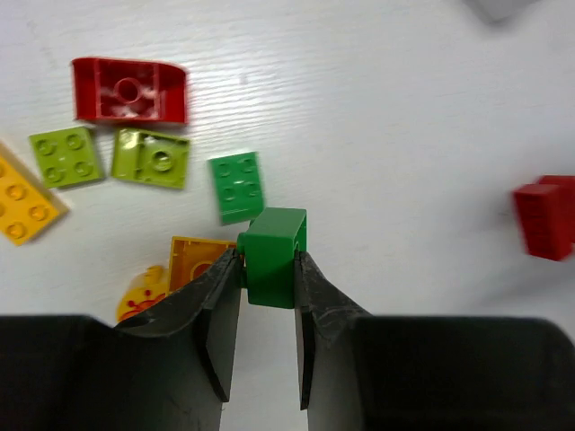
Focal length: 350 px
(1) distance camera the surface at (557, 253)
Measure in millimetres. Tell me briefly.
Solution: The range from the camera to the surface at (557, 253) is 246 millimetres.
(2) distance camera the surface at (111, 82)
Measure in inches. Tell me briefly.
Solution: The camera is separated from the surface at (111, 82) by 6.9 inches.
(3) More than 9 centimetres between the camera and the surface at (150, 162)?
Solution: Yes.
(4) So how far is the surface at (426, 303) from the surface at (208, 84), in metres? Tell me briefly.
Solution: Taking depth into account, the surface at (426, 303) and the surface at (208, 84) are 0.222 metres apart.
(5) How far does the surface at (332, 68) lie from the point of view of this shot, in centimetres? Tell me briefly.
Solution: In this image, the depth of the surface at (332, 68) is roughly 22.2 centimetres.
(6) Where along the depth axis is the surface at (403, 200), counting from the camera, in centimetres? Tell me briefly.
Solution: The distance between the lens and the surface at (403, 200) is 25.0 centimetres.
